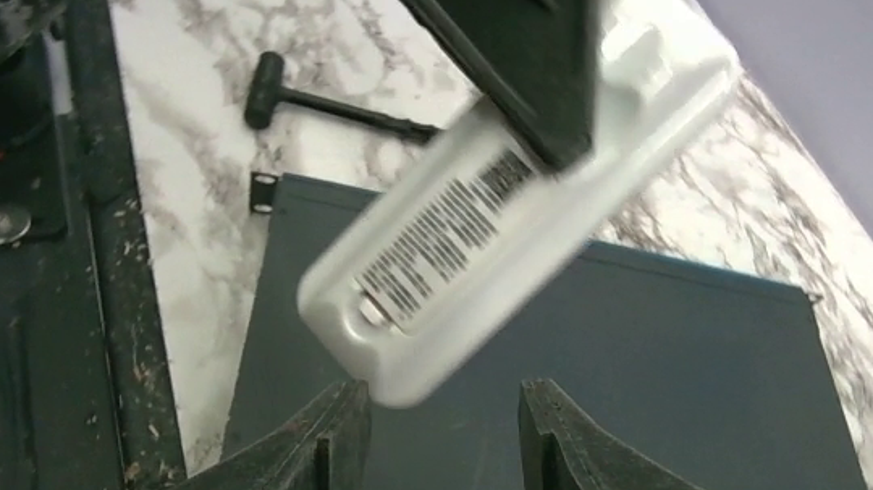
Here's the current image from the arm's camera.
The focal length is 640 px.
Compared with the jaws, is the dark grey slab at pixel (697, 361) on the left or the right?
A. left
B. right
B
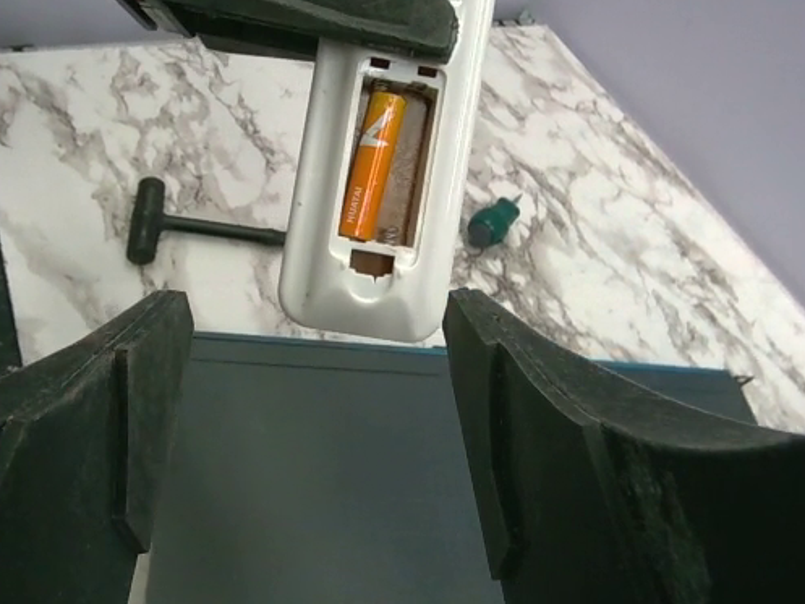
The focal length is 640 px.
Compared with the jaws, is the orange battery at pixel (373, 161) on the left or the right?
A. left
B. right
B
